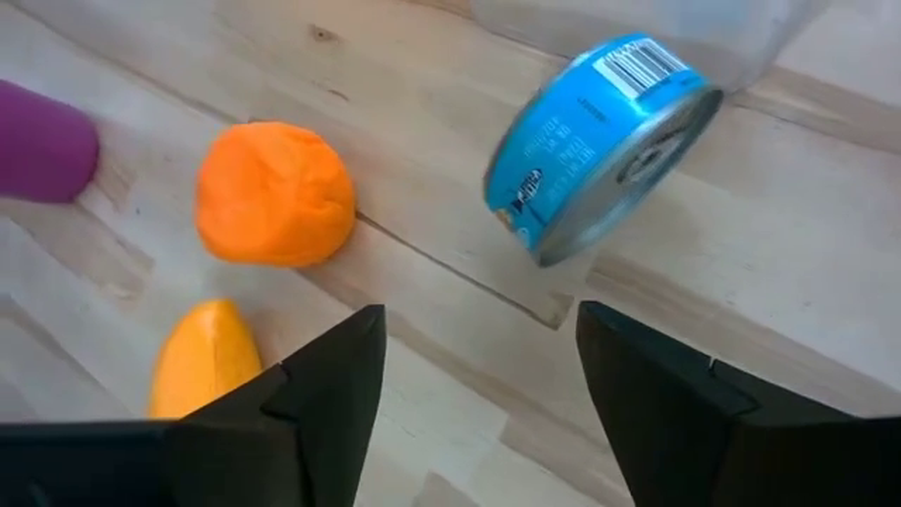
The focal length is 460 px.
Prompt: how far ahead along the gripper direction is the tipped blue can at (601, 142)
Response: 3.7 cm.

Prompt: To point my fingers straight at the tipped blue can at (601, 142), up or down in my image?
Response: Up.

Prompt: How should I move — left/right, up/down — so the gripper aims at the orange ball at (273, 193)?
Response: Left by 8.6 cm and up by 0.8 cm.

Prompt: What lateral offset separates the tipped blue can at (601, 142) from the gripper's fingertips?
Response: Right by 3.4 cm.

